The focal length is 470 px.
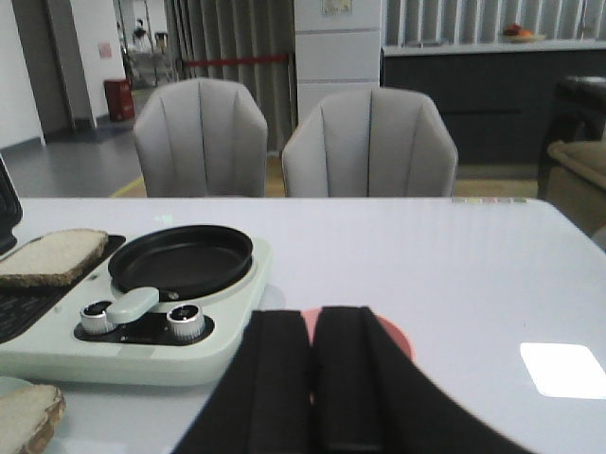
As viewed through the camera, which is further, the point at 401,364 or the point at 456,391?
the point at 456,391

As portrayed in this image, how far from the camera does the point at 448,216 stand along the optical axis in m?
0.824

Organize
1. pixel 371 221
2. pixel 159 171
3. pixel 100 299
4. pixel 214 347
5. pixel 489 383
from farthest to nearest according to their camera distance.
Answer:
pixel 159 171 > pixel 371 221 > pixel 100 299 > pixel 489 383 > pixel 214 347

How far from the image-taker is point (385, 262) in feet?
2.217

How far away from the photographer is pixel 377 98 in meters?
1.354

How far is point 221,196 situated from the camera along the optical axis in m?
1.878

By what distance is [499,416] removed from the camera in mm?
406

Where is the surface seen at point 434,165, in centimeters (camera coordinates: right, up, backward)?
(35.4, 13.5, -123.8)

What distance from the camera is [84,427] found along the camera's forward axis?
1.355ft

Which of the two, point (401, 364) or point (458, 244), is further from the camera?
point (458, 244)

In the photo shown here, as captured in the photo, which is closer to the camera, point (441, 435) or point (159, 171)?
point (441, 435)

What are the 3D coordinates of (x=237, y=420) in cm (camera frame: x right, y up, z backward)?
(-1.0, -3.3, -7.5)

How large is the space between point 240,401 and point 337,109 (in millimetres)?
1323

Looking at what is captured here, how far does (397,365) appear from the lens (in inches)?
3.57

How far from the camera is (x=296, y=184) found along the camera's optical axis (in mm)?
1313

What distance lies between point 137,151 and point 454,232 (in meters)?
1.281

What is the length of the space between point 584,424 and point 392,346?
396 mm

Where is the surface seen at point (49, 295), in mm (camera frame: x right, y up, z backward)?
(-274, -87, -514)

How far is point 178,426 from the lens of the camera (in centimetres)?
41.0

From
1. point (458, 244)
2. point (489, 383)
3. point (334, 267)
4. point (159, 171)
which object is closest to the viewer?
point (489, 383)

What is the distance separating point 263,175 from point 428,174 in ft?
2.315

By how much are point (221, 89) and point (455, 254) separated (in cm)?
133.5

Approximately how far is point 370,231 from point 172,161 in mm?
1199
